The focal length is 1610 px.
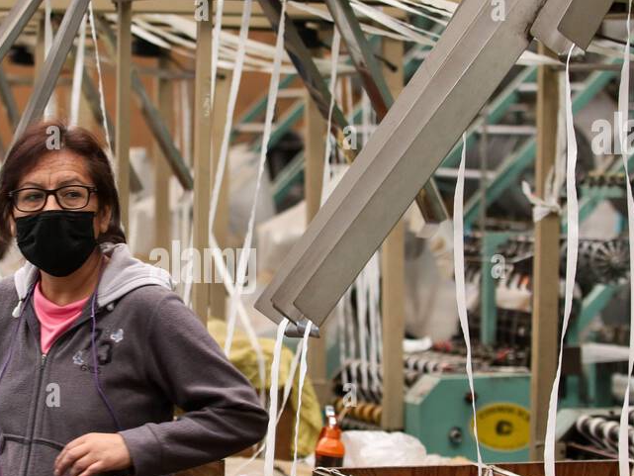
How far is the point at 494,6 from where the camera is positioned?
84.1 inches

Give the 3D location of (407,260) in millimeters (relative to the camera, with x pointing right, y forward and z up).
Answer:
(437, 7796, -111)

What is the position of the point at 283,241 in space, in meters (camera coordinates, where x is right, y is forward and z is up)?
(-0.17, 8.33, -0.02)

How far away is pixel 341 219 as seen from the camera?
2.03m

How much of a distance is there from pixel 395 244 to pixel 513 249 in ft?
8.72

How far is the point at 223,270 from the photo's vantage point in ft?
13.0

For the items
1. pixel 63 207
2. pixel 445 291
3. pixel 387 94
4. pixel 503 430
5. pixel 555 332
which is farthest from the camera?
pixel 445 291

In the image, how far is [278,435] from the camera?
4771 mm

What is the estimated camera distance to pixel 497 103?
9.35m

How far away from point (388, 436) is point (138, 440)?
2.00 m

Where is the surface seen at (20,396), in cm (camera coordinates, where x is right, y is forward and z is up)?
(-56, 299, -30)

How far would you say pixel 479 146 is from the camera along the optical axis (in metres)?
9.67

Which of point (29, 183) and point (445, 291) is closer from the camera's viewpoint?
point (29, 183)

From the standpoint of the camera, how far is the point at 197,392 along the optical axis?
2937mm

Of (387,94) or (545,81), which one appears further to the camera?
(545,81)

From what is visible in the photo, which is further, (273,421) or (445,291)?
(445,291)

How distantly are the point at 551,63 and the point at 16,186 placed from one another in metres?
2.36

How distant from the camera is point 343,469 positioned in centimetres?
285

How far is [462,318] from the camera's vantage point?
2.39 m

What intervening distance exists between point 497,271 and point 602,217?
3795 millimetres

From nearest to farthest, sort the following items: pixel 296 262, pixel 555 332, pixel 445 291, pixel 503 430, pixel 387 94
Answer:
pixel 296 262
pixel 387 94
pixel 555 332
pixel 503 430
pixel 445 291

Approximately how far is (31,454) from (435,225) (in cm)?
167

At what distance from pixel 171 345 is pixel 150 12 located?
2707 millimetres
